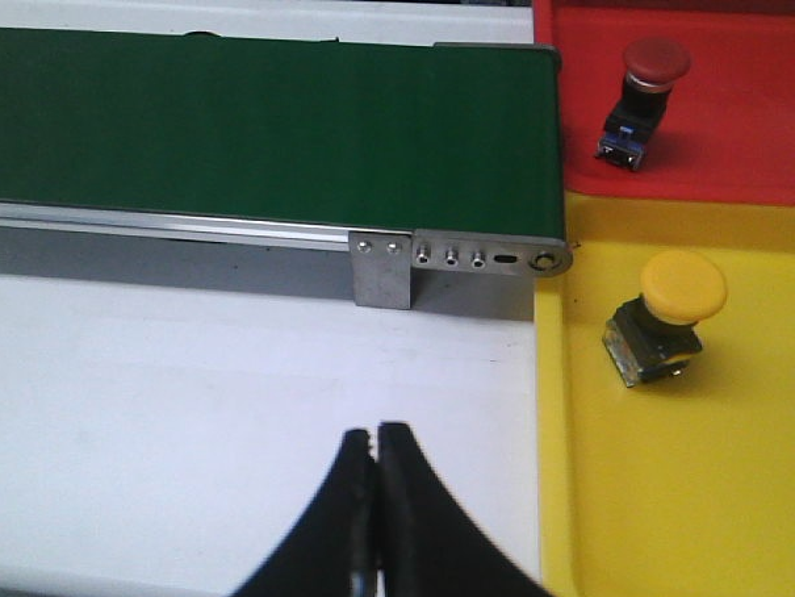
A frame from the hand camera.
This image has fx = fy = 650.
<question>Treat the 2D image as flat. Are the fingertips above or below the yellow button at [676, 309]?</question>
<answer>below</answer>
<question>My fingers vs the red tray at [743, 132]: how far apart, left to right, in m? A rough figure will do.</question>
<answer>right: 0.25</answer>
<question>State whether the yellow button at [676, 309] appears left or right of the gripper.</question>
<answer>right</answer>
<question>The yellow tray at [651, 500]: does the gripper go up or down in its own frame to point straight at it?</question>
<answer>down</answer>
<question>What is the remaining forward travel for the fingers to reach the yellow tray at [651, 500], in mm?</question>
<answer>167</answer>
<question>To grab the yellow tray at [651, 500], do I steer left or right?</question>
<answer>right</answer>
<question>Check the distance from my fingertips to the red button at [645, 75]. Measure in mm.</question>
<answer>346</answer>
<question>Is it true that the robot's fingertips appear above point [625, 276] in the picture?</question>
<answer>no</answer>
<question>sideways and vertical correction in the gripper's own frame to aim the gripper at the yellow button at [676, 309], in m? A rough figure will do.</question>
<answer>right: 0.13, down: 0.04</answer>
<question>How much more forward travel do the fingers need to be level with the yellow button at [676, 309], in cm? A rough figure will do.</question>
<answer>18</answer>
